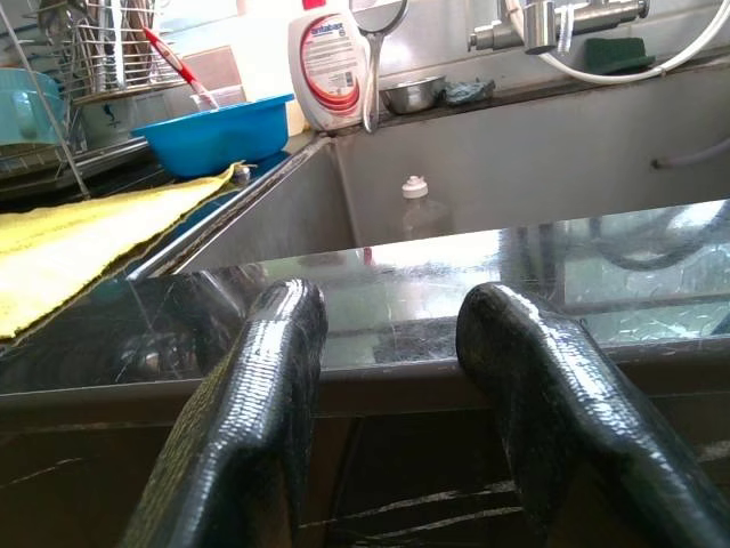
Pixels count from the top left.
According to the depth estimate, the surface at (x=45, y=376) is 5.9 inches from the camera.
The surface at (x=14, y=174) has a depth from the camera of 19.7 inches.
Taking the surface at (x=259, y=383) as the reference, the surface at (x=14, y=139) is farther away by 16.4 inches.
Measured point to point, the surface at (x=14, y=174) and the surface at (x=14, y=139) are 1.6 inches apart.
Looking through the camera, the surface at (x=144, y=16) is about 21.7 inches away.
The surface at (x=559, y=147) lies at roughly 21.4 inches from the camera.
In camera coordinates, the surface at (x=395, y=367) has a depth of 4.4 inches.
